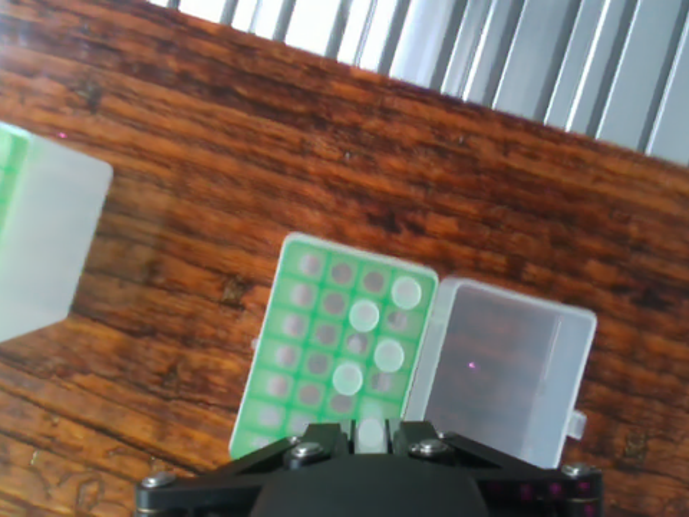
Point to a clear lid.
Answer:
(514, 365)

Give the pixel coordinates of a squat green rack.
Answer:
[300,358]

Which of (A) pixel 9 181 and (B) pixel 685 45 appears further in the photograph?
(B) pixel 685 45

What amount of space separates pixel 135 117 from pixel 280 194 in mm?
119

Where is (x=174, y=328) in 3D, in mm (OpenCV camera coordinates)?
(-125, 51, 487)

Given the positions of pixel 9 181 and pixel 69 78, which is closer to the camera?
pixel 9 181

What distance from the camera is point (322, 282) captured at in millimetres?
347

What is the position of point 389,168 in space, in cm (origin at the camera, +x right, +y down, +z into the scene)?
(3.3, -6.6, 47.7)

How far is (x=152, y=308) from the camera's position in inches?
19.19

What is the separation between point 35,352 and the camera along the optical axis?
0.49 meters

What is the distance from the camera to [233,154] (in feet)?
1.58

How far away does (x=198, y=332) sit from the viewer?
487 mm

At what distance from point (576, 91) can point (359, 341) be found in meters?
0.27

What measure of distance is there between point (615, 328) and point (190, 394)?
0.32 metres

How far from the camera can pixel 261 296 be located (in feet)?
1.59

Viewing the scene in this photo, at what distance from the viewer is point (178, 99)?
1.582ft

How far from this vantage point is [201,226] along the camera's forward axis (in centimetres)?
48.4

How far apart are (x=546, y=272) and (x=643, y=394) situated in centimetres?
11.7

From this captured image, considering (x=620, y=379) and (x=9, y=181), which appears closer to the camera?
(x=9, y=181)
